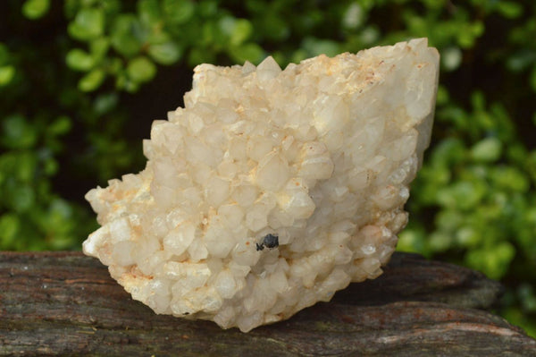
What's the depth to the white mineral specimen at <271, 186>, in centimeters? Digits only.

37.7

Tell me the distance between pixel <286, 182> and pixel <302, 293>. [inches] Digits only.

1.9

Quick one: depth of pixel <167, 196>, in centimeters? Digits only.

38.7

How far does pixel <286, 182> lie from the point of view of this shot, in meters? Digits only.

0.378

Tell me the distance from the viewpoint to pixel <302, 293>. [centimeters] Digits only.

39.7

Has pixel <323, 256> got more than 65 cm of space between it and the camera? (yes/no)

no

